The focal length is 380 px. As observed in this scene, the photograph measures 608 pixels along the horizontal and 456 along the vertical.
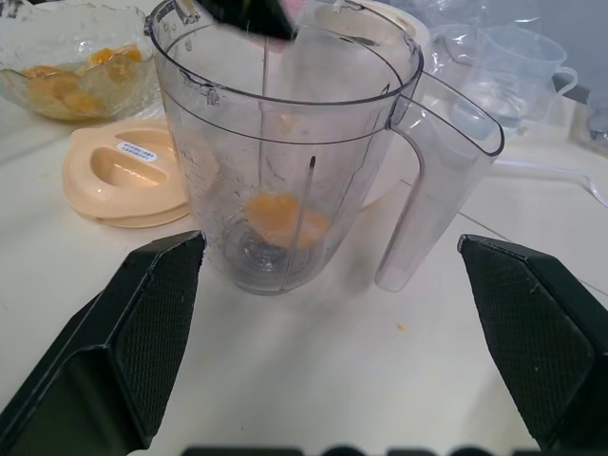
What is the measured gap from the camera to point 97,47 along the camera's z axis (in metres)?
0.439

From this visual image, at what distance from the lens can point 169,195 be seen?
0.310m

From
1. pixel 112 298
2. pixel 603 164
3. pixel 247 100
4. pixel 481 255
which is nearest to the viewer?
pixel 112 298

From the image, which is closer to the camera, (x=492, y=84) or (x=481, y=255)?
(x=481, y=255)

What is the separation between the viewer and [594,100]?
1.639 feet

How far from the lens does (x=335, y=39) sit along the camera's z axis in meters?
0.228

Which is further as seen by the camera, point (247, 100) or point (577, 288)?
point (247, 100)

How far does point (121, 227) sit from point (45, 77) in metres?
0.152

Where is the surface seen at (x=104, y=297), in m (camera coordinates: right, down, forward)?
(-0.033, 0.012, 0.063)

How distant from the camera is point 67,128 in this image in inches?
14.71

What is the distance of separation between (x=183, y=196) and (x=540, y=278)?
11.23 inches

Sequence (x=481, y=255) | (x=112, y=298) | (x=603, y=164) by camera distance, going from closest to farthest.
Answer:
(x=112, y=298) < (x=481, y=255) < (x=603, y=164)

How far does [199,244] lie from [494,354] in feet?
0.248

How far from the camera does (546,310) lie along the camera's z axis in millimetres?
66

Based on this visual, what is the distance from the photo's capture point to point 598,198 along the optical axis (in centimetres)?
40.5

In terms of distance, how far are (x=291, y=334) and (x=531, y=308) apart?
20.4 centimetres

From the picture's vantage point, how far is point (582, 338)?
0.058 meters

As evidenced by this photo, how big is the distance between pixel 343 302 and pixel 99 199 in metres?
0.209

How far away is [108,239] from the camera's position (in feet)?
0.957

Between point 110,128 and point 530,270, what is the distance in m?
0.368

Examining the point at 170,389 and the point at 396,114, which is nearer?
the point at 170,389

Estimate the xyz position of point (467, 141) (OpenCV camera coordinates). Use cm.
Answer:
(6.9, -3.5, 15.1)

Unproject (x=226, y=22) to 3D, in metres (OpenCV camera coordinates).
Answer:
(-0.029, -0.081, 0.146)
